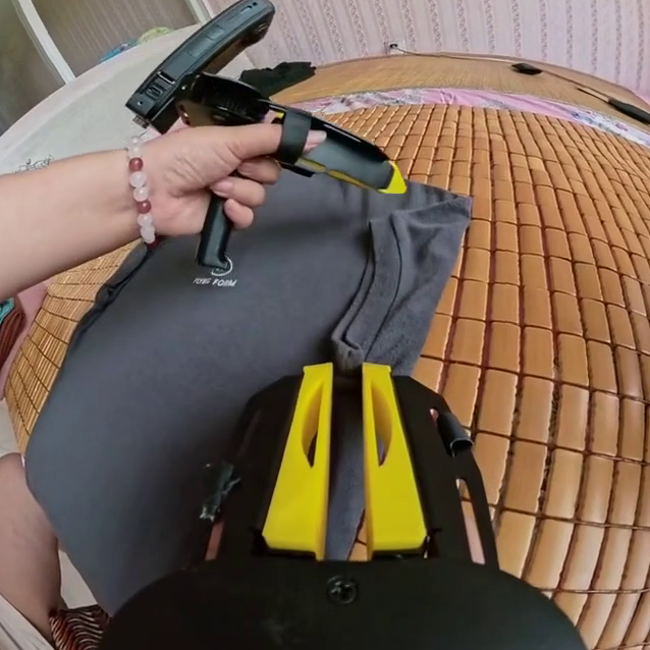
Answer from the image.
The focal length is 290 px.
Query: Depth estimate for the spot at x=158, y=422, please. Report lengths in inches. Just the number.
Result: 8.6
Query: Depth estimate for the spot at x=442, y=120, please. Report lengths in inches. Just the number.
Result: 16.1
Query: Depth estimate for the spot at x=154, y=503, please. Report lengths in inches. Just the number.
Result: 6.9
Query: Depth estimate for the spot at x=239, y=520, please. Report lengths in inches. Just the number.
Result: 2.2
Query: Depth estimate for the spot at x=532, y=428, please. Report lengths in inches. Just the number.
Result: 5.3
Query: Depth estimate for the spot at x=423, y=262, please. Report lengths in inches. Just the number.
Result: 9.2
